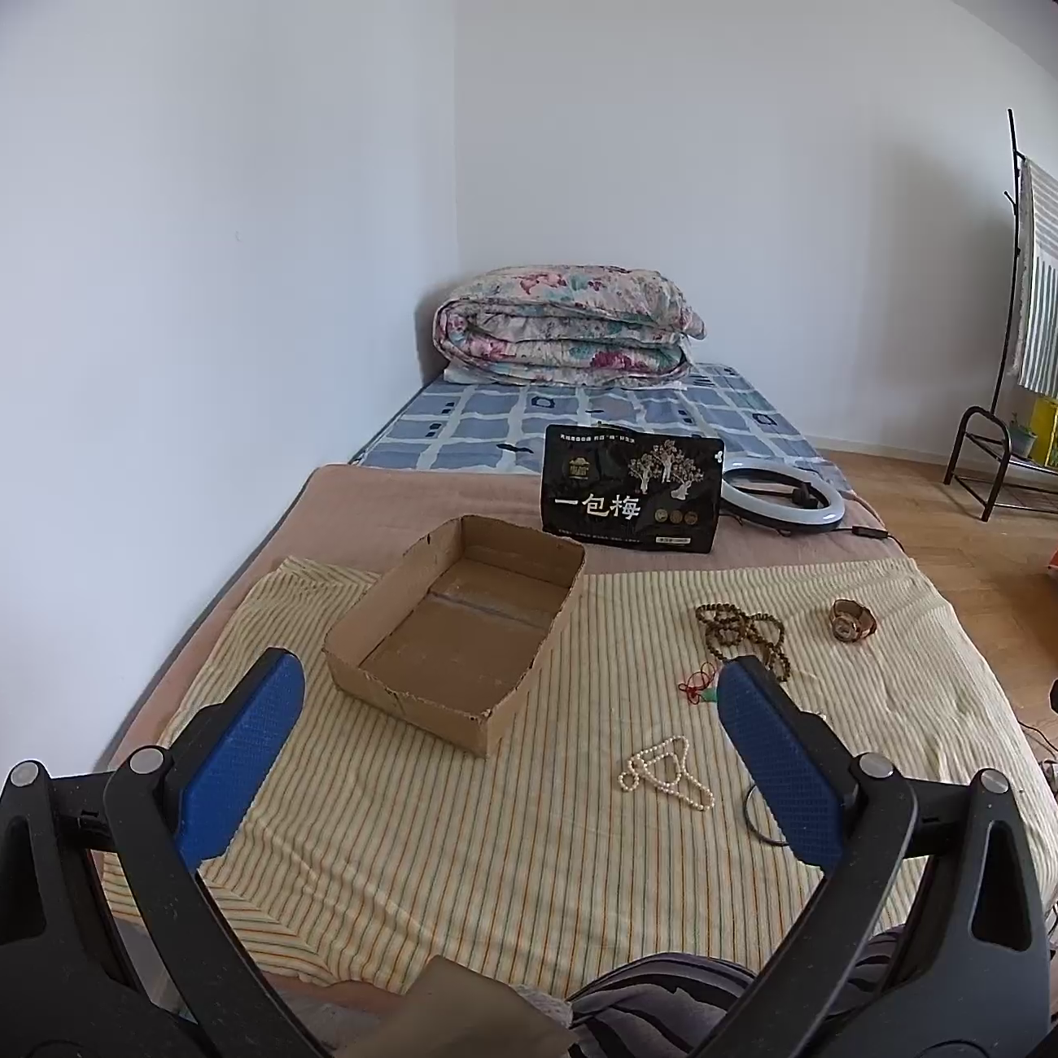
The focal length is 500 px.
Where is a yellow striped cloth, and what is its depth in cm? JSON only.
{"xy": [504, 863], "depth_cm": 30.1}
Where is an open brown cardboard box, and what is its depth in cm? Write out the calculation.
Position in the image: (460, 627)
Endpoints: (378, 579), (538, 656)
Span in pixels = sqrt((538 - 378)^2 + (656 - 579)^2) = 178 px
Actual span ≈ 17.9 cm
Depth = focal length * actual span / span in pixels = 500 * 17.9 / 178 = 50.3 cm
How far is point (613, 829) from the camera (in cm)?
32.2
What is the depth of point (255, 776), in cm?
8.1
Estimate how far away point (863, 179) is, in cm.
123.1
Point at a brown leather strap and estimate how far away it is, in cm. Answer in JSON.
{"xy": [852, 622], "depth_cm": 46.6}
